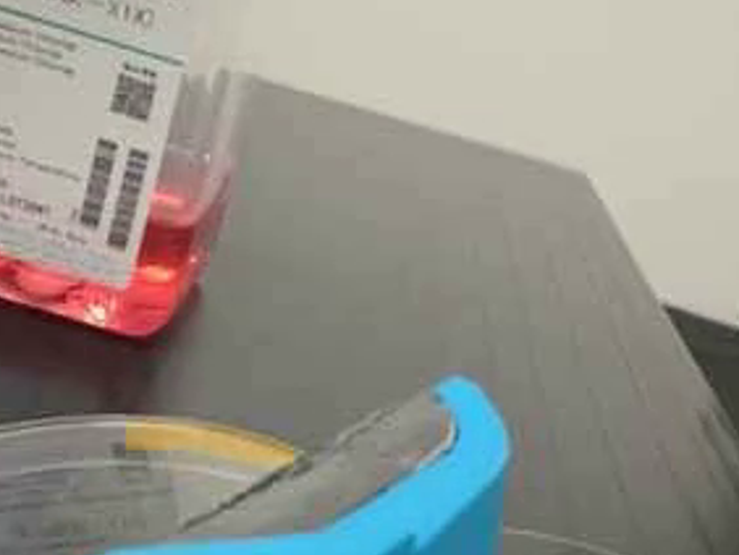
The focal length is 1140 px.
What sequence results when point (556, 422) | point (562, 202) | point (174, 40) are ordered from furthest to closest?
point (562, 202), point (556, 422), point (174, 40)

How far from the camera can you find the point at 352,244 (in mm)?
426

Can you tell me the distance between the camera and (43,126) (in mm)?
274

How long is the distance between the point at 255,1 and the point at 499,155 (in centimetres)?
40.0

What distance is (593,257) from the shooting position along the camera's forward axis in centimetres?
50.6

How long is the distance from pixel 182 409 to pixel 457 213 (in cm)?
26.6

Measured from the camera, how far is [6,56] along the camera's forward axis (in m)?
0.27

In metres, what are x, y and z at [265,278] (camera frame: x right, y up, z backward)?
(-0.033, 0.000, -0.364)

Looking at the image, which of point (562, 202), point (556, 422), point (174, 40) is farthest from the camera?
point (562, 202)

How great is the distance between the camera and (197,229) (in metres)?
0.30

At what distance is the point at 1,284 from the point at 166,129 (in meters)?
0.06

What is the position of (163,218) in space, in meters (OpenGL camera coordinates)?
(-0.051, 0.015, -0.282)

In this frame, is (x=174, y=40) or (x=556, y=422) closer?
(x=174, y=40)

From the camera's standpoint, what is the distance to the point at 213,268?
36.1 centimetres

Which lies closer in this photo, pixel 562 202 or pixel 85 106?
pixel 85 106

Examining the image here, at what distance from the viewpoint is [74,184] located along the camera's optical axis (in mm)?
278

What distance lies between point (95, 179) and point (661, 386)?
0.652 feet

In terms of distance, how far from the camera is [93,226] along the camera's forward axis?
0.28 meters

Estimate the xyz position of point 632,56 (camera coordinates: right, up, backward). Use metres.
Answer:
(0.237, 0.200, -1.038)

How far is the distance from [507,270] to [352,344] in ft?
0.44

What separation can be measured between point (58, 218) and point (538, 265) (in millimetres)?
236

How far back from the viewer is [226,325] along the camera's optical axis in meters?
0.32

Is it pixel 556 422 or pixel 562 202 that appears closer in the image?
pixel 556 422
